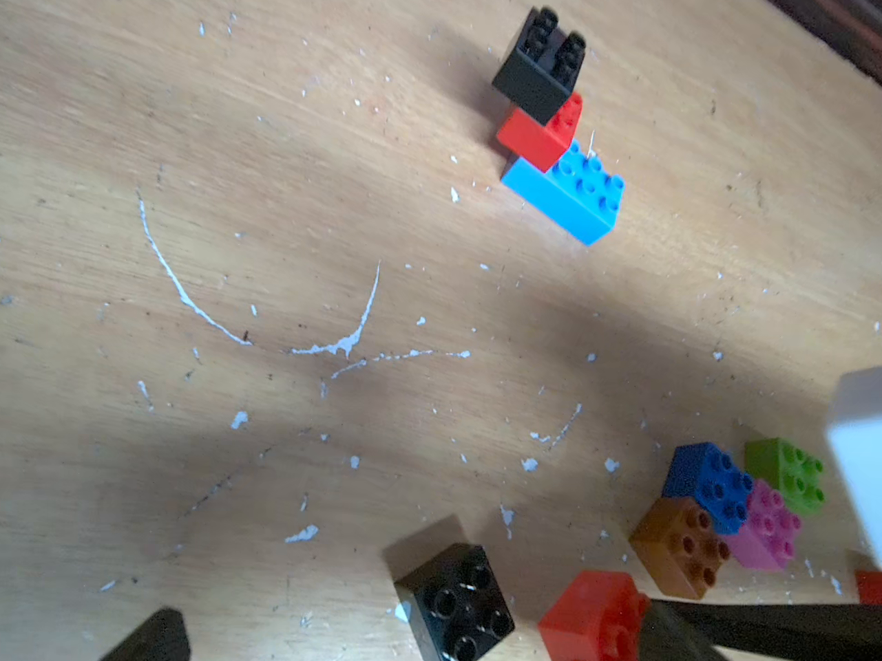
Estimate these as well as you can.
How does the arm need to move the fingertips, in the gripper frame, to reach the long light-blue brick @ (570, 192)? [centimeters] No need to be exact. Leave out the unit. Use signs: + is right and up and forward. 9, 5, 20
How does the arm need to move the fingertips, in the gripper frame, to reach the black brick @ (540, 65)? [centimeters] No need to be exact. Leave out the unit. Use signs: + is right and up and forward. 6, 11, 18
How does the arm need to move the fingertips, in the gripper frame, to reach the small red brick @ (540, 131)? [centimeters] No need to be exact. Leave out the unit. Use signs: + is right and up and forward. 7, 8, 19
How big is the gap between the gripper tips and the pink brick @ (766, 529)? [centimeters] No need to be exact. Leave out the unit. 23
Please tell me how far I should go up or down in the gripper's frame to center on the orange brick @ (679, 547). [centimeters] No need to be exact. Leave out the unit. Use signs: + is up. -7
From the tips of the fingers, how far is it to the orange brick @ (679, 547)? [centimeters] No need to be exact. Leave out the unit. 17
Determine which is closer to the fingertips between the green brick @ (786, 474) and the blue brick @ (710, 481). blue brick
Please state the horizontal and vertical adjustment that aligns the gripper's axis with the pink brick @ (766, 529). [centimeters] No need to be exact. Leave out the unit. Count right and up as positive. 19, -9
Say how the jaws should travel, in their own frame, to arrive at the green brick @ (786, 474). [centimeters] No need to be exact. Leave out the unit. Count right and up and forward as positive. 21, -8, 14
